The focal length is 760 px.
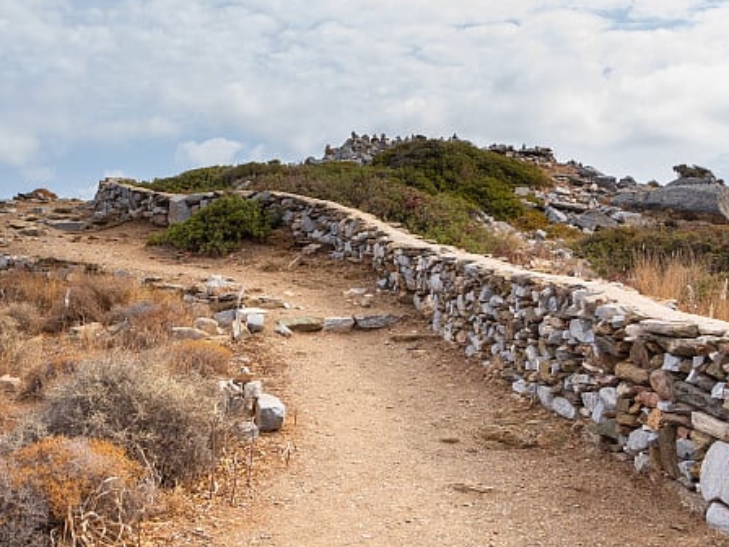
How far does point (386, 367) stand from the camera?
9592mm

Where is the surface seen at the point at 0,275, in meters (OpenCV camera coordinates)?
(-7.53, 0.07, 15.08)

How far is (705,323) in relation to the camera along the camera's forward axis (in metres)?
6.21

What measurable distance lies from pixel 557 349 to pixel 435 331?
3.10 metres

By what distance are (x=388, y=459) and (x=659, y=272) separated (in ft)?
21.8

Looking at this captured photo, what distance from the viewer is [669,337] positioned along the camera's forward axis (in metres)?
6.10

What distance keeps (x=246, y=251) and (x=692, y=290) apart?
9243 millimetres

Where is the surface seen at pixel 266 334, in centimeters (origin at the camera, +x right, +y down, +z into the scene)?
(-135, 83, 1033)

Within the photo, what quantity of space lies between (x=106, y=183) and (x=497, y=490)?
2106cm

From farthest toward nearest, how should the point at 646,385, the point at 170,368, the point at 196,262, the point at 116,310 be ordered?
the point at 196,262
the point at 116,310
the point at 170,368
the point at 646,385

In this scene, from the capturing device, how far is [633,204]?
25.3 metres

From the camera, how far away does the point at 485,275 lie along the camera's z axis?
944 centimetres

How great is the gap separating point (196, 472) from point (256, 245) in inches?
418

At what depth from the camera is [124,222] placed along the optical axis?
21456 mm

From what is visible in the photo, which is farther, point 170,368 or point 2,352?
point 2,352

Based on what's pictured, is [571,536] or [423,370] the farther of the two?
[423,370]

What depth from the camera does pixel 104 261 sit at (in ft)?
52.4

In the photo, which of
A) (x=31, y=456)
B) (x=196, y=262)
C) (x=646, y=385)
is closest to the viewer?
(x=31, y=456)

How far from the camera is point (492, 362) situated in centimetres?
922

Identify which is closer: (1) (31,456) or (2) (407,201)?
(1) (31,456)

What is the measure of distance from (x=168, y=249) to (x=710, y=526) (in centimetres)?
1380

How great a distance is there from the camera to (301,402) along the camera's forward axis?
26.4 feet

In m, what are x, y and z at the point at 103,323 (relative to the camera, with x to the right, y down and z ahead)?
(-3.95, 0.76, 11.21)
